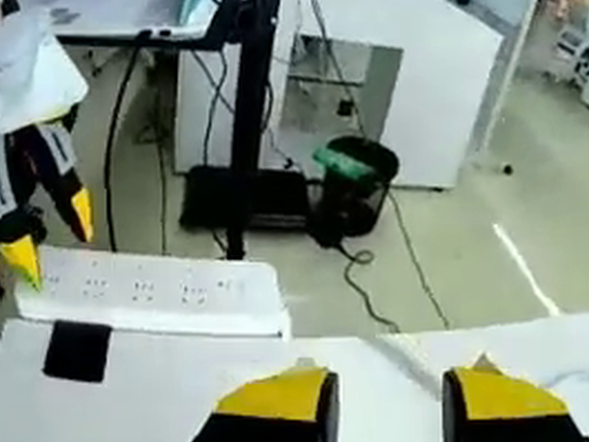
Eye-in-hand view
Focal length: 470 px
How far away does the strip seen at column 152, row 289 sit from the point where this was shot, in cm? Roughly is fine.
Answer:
37 cm.
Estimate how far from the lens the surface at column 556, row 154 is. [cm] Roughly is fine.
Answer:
Estimated at 251 cm.
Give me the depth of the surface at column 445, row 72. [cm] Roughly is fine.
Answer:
Looks like 164 cm.
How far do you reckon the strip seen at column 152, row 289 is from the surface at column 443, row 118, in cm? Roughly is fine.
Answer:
My estimate is 164 cm.
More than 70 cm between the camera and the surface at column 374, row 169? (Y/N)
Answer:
Y
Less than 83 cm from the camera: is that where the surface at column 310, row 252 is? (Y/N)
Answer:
N
